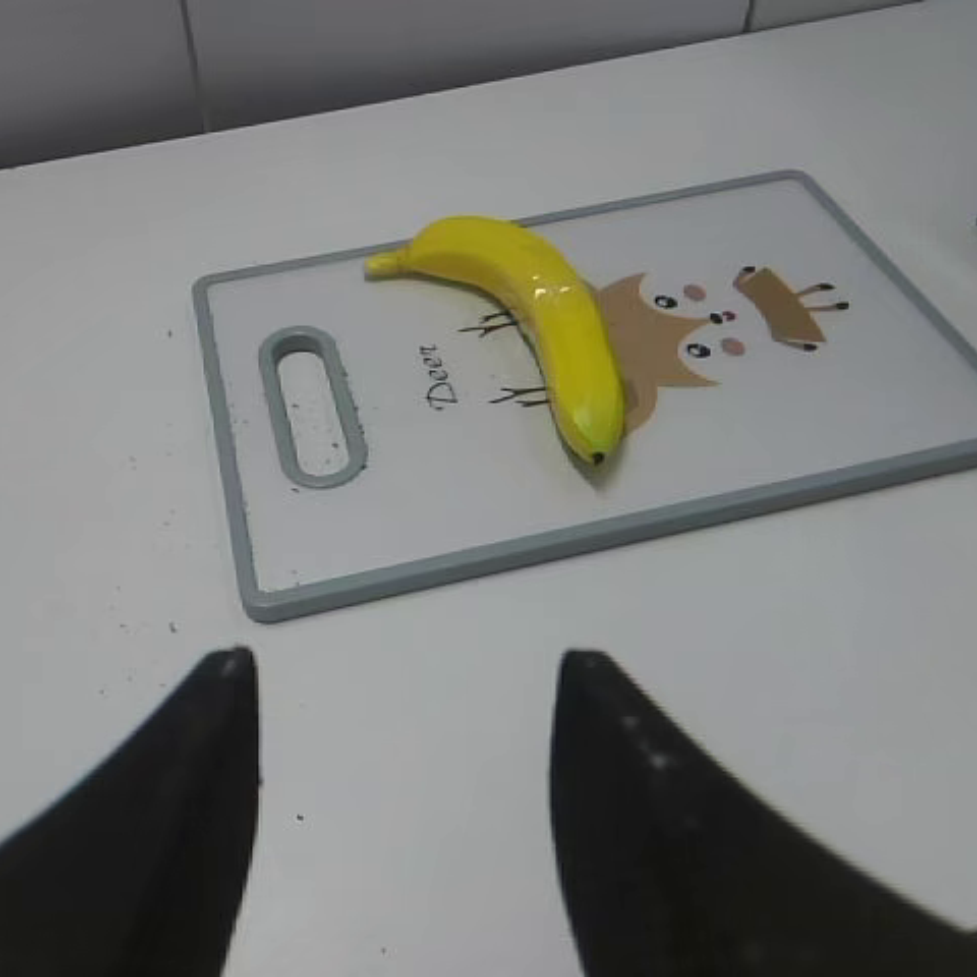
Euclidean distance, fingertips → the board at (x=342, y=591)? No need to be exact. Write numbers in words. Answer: twenty-eight centimetres
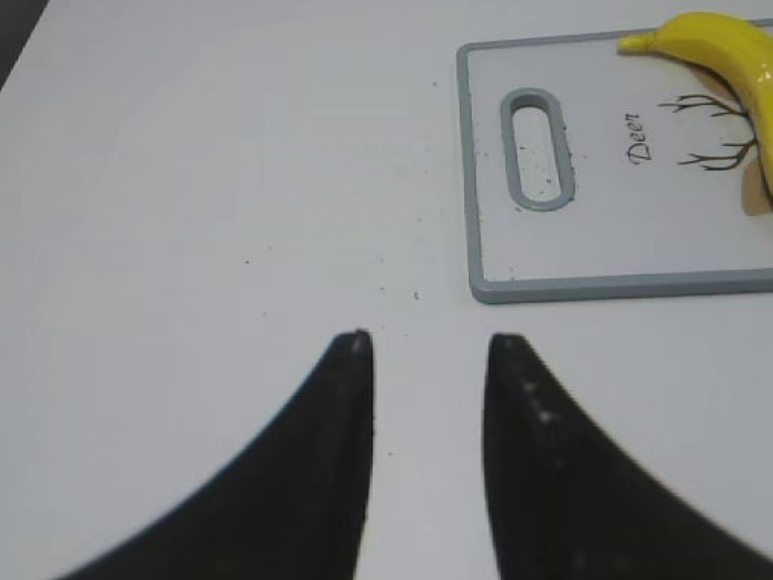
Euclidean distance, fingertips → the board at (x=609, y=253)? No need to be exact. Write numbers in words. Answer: thirty-one centimetres
